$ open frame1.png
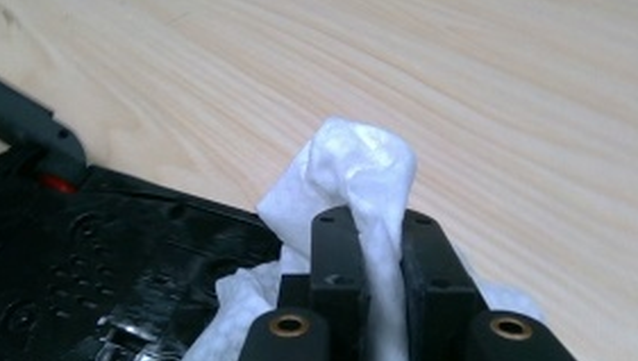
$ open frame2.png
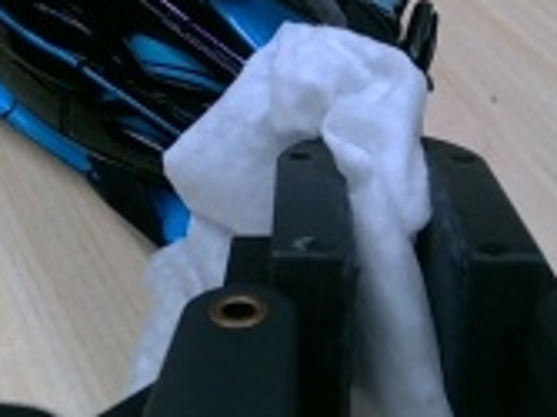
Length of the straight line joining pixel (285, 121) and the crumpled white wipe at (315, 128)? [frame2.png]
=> Roughly 4 millimetres.
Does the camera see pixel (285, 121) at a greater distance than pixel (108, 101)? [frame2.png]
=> No.
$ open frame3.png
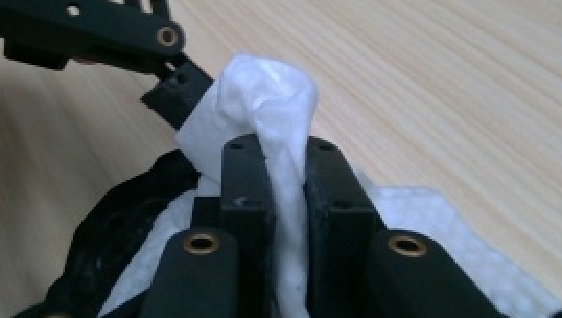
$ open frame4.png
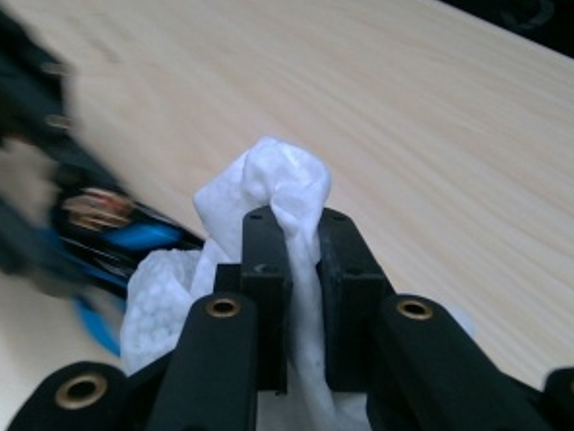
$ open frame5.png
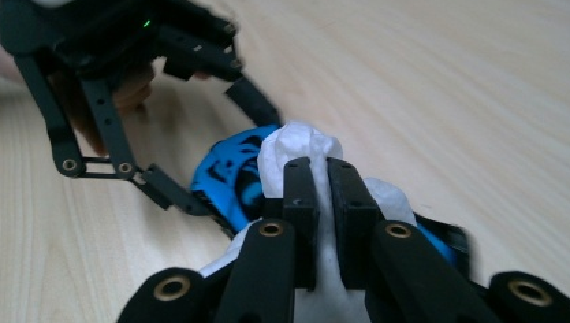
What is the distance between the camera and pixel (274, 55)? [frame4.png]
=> Roughly 333 millimetres.
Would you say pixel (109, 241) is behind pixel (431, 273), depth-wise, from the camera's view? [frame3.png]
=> Yes.
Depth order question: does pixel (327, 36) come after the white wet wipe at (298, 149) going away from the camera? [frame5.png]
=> Yes.
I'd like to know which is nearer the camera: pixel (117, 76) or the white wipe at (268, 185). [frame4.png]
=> The white wipe at (268, 185).
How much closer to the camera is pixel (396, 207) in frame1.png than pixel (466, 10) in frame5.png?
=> 187 millimetres.
